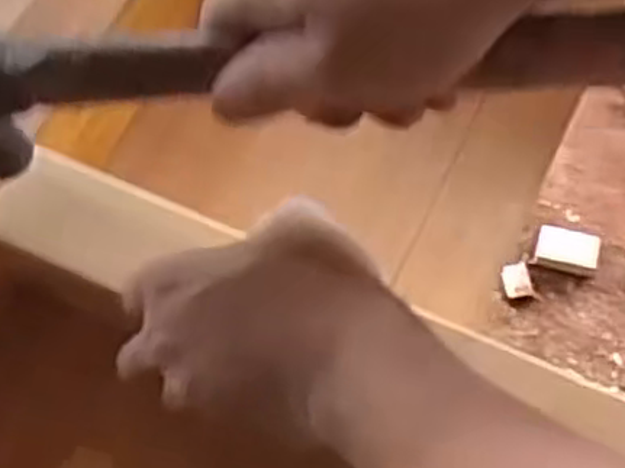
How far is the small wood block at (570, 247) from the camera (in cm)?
144.2
